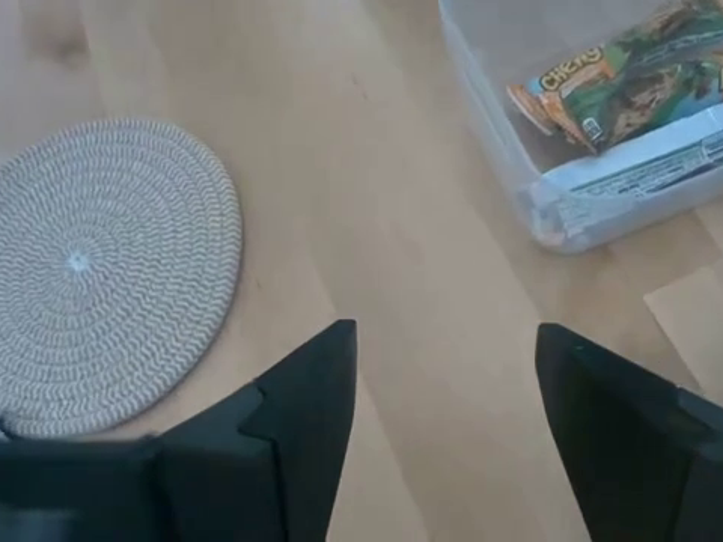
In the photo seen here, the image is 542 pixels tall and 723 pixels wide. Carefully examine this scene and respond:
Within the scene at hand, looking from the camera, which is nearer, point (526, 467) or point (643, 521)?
point (643, 521)

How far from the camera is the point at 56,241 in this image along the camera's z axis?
307 millimetres

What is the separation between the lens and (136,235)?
296mm

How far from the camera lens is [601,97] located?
23.4 cm

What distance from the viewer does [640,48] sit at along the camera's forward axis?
0.24 meters

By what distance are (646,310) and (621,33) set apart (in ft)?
0.49

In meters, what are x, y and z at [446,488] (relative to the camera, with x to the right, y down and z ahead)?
(0.039, 0.098, 0.217)

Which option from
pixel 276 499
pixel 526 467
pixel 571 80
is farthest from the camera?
pixel 571 80

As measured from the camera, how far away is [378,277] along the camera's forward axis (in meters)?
0.26

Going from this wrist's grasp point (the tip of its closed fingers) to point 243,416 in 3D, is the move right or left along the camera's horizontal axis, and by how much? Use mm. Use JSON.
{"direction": "left", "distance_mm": 35}

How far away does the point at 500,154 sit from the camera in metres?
0.26

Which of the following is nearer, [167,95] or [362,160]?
[362,160]

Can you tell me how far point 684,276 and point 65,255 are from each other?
0.34 meters

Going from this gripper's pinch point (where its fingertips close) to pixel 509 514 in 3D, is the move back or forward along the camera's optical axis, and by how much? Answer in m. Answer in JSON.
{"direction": "forward", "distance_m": 0.100}

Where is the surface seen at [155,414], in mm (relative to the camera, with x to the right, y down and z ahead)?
(-105, 74, 260)

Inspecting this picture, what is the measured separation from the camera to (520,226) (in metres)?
0.25

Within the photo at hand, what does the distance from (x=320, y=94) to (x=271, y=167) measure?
0.189 ft

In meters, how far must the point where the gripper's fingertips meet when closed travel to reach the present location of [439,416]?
0.13

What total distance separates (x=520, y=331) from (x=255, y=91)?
0.739ft

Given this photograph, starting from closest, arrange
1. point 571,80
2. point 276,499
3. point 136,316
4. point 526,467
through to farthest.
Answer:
1. point 276,499
2. point 526,467
3. point 571,80
4. point 136,316

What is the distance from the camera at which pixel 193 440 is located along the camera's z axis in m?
0.06

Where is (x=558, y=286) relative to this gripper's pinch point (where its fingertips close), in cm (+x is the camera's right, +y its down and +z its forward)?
(7.9, -1.0, 13.0)

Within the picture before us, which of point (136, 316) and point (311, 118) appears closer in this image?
point (136, 316)

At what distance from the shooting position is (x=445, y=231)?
0.858 ft

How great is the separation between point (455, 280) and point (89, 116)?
275 millimetres

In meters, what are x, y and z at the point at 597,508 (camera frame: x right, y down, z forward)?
(0.039, 0.040, 0.078)

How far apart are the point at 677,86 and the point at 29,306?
36.8 centimetres
